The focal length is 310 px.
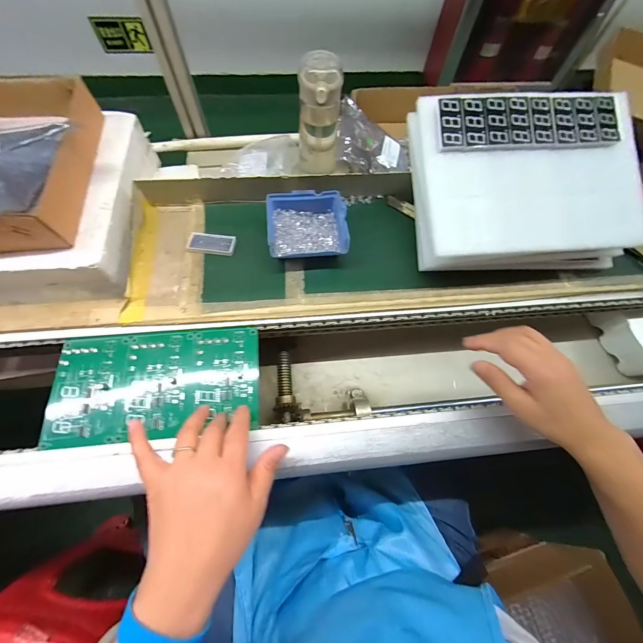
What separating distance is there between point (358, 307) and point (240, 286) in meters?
0.157

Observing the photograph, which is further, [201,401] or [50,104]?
[50,104]

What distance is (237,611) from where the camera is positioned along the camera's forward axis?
16.37 inches

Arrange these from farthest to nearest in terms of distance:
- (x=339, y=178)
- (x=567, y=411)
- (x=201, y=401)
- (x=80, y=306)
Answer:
(x=339, y=178) > (x=80, y=306) > (x=201, y=401) > (x=567, y=411)

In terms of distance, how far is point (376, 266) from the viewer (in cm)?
54.8

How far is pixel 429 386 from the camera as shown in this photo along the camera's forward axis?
49.6 cm

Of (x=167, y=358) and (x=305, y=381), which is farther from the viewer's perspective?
(x=305, y=381)

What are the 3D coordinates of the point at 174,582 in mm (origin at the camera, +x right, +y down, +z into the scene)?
(-102, 181, 218)

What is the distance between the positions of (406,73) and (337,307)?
86.78 inches

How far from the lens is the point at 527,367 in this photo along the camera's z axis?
11.26 inches

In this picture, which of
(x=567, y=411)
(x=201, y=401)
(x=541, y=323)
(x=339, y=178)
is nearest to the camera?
(x=567, y=411)

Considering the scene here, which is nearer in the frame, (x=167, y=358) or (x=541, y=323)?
(x=167, y=358)

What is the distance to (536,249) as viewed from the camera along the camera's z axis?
0.377 metres

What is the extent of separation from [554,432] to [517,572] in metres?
0.703

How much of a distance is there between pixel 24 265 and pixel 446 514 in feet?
2.178

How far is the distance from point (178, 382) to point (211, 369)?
0.039m

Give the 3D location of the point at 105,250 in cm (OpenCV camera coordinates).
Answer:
(-26.7, -8.9, 37.9)

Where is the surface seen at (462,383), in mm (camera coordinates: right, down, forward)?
(219, 95, 475)

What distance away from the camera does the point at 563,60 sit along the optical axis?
184.5 cm

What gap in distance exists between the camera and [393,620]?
0.814 feet

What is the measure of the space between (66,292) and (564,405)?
0.592m

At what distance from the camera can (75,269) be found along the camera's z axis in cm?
37.1

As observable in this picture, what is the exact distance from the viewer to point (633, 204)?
0.379m
